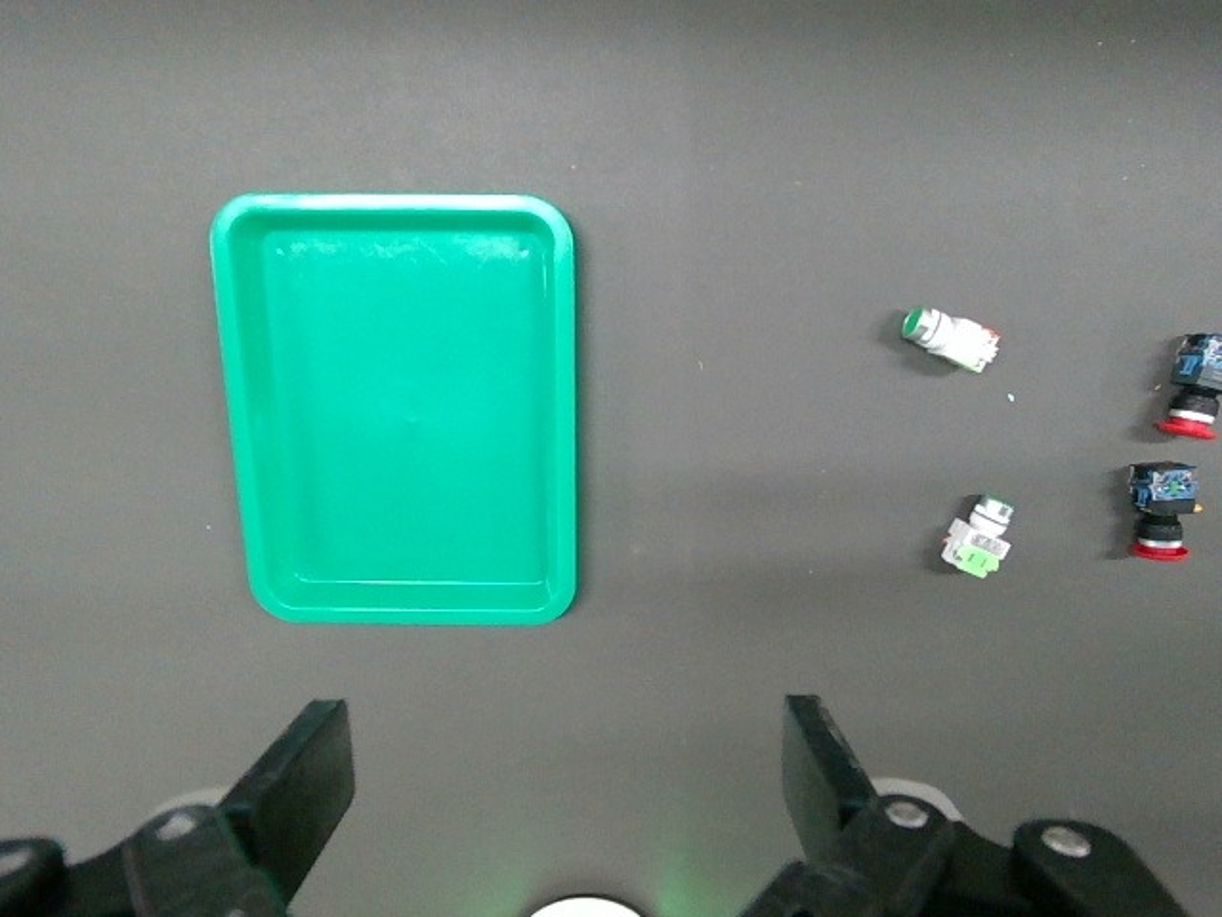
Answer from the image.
Could you tell me the width of the green tray @ (401, 354)?
Options: 167 millimeters | 262 millimeters | 411 millimeters
262 millimeters
